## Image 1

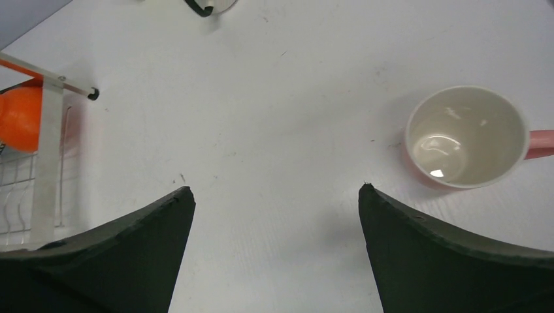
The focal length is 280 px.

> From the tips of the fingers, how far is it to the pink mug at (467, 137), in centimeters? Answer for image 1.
about 23.4 centimeters
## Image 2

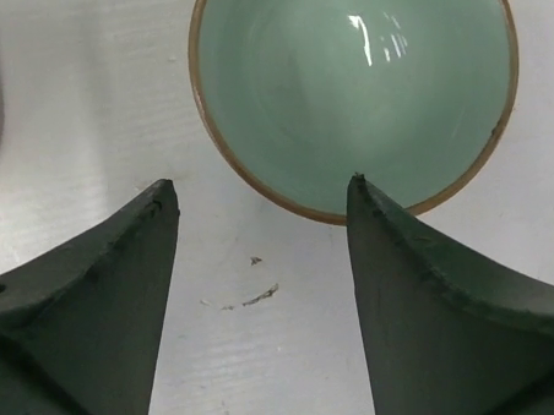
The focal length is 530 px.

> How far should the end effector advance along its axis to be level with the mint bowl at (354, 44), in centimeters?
about 8.9 centimeters
